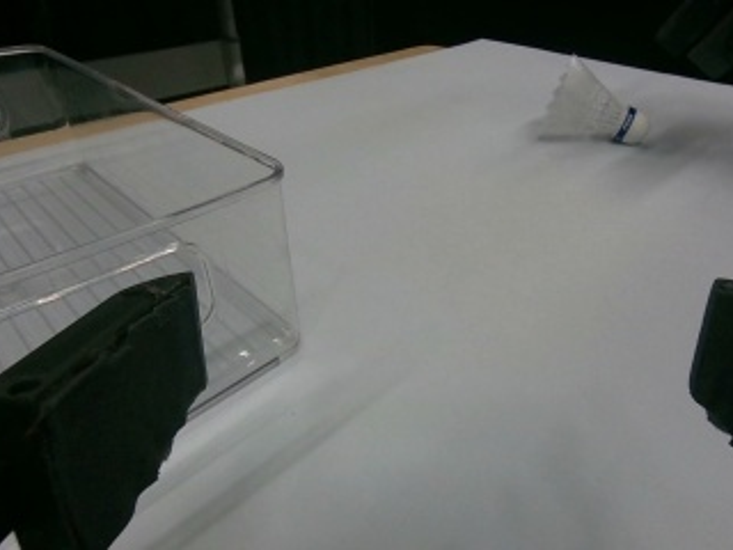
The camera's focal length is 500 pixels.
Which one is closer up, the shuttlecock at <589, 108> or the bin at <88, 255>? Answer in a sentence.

In this photo, of the shuttlecock at <589, 108> and the bin at <88, 255>, the one closer to the camera is the bin.

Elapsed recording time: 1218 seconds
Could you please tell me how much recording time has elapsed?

The elapsed recording time is 1218 seconds.

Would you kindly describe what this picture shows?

A shuttlecock and a clear plastic container sit on a white-covered table, with dark gripper fingers visible at the left and right edges.

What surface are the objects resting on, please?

A table with a white covering

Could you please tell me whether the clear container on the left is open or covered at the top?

The clear container is open at the top.

